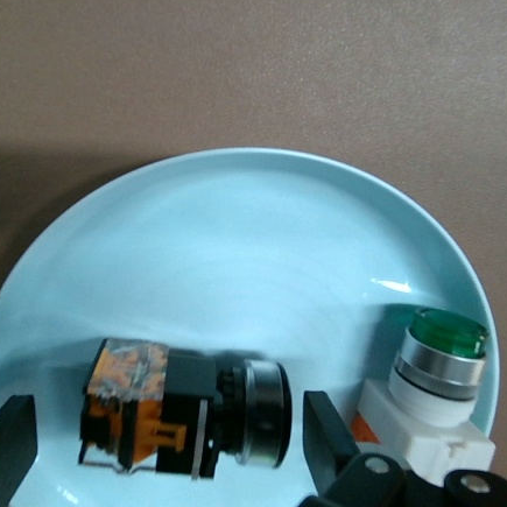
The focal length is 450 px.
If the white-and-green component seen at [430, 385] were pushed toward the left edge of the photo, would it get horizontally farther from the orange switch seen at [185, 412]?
no
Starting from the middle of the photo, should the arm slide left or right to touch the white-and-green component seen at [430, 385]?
right
